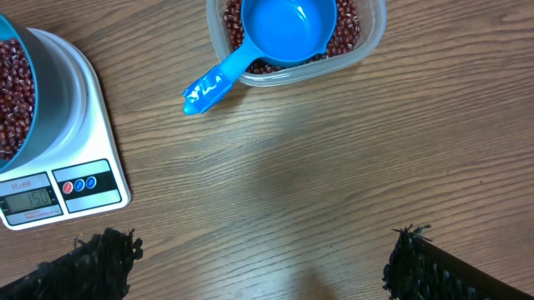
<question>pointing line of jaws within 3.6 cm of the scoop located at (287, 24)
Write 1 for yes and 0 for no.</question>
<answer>0</answer>
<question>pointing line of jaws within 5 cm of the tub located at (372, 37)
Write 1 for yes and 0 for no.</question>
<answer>0</answer>
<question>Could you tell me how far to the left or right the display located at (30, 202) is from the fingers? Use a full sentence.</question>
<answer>Lining my fingers up with the display located at (30, 202) takes a sideways move of 27.7 cm left.</answer>
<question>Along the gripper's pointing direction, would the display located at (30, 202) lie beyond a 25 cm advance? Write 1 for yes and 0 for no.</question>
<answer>0</answer>
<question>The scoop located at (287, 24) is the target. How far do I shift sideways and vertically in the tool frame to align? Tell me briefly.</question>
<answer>The gripper should go 2.1 cm right and 7.2 cm up.</answer>
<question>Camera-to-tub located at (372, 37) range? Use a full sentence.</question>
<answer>The tub located at (372, 37) appears at a camera distance of 24.6 cm.</answer>
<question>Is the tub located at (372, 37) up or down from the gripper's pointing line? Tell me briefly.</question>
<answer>It's up in the gripper's frame.</answer>
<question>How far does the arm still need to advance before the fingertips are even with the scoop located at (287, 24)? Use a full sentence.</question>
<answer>The axial distance from the jaws to the scoop located at (287, 24) is 22.6 cm.</answer>
